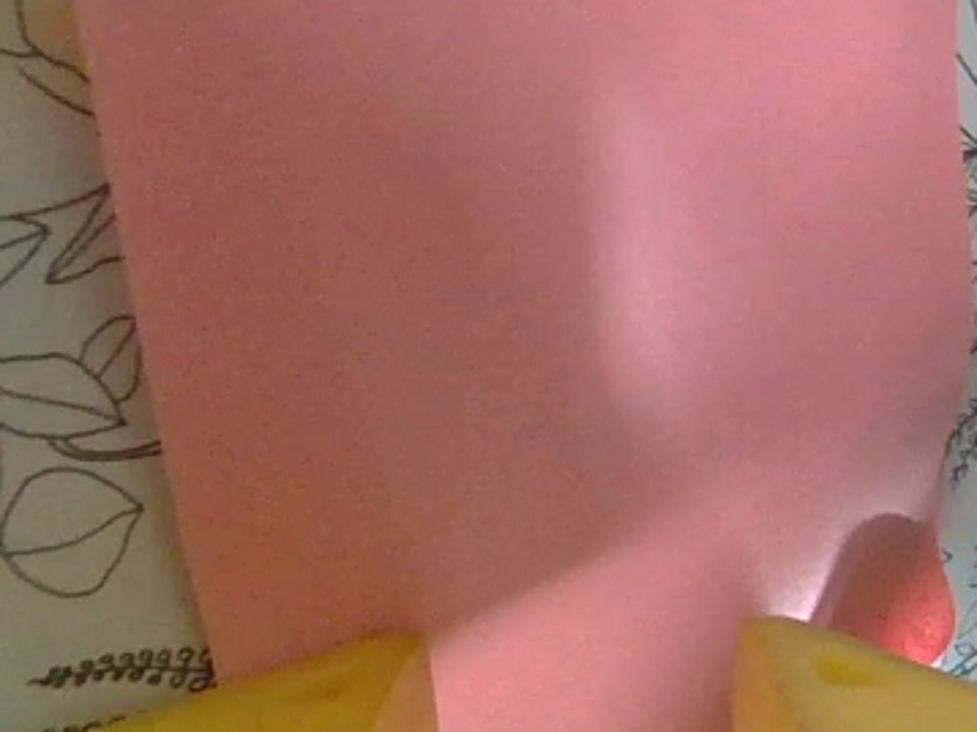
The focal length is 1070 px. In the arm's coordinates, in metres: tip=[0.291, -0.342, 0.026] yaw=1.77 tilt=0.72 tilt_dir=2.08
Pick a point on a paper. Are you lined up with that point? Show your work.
Paper: at (547, 241)
Going straight down, the gripper lands at: (513, 628)
Offset right in the picture: about 0.003 m
Offset up in the picture: about 0.037 m
Picture right, in the arm's axes = (cos(yaw), sin(yaw)) = (cos(1.77), sin(1.77)) = (-0.198, 0.980)
Picture up, in the arm's axes = (-sin(yaw), cos(yaw)) = (-0.980, -0.198)
Move = offset right * picture right + offset up * picture up = 0.003 * (-0.198, 0.980) + 0.037 * (-0.980, -0.198) = (-0.037, -0.004) m
New position = tip + move = (0.291, -0.342) + (-0.037, -0.004) = (0.254, -0.346) m
Distance to move = sqrt((-0.037)^2 + (-0.004)^2) = 0.037 m
Lined up (within 0.02 m)? 0.037 >= 0.02, so no
